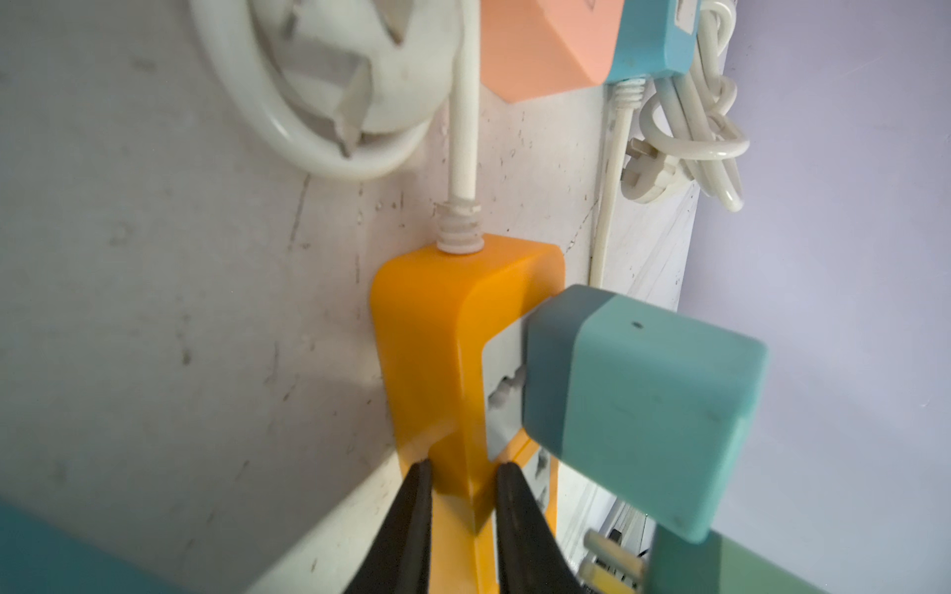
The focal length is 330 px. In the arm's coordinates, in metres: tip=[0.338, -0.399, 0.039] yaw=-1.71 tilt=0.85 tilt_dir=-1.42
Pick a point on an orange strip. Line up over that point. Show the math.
Orange strip: pixel (427, 318)
Where the gripper would land: (468, 481)
Error right in the image ~ -0.014 m
Error up in the image ~ 0.050 m
Image right, in the arm's axes = (cos(yaw), sin(yaw)) = (cos(-1.71), sin(-1.71)) = (-0.139, -0.990)
Image up, in the arm's axes = (-sin(yaw), cos(yaw)) = (0.990, -0.139)
Move = error right * image right + error up * image up = -0.014 * (-0.139, -0.990) + 0.050 * (0.990, -0.139) = (0.051, 0.007) m
New position = tip + move = (0.338, -0.399) + (0.051, 0.007) = (0.389, -0.392) m
Length of the move = sqrt(0.051**2 + 0.007**2) = 0.051 m
Already lined up (within 0.02 m)? 0.051 >= 0.02, so no
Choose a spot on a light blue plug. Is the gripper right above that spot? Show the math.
Light blue plug: pixel (643, 391)
Where the gripper would land: (468, 481)
Error right in the image ~ 0.013 m
Error up in the image ~ 0.036 m
Image right, in the arm's axes = (cos(yaw), sin(yaw)) = (cos(-1.71), sin(-1.71)) = (-0.139, -0.990)
Image up, in the arm's axes = (-sin(yaw), cos(yaw)) = (0.990, -0.139)
Move = error right * image right + error up * image up = 0.013 * (-0.139, -0.990) + 0.036 * (0.990, -0.139) = (0.034, -0.018) m
New position = tip + move = (0.338, -0.399) + (0.034, -0.018) = (0.372, -0.417) m
Length of the move = sqrt(0.034**2 + (-0.018)**2) = 0.038 m
Lined up (within 0.02 m)? 0.038 >= 0.02, so no
